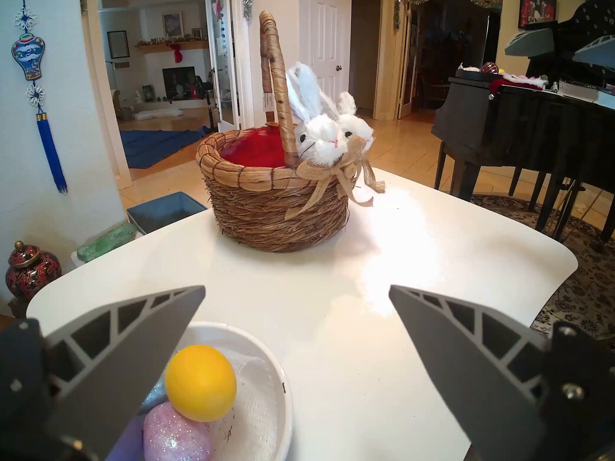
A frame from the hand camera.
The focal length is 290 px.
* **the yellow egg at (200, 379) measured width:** 1.6 inches
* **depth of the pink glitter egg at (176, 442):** 5.5 inches
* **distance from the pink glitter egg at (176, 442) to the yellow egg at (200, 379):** 1.5 inches
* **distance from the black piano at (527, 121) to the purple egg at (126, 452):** 53.0 inches
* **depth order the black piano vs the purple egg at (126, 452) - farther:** the black piano
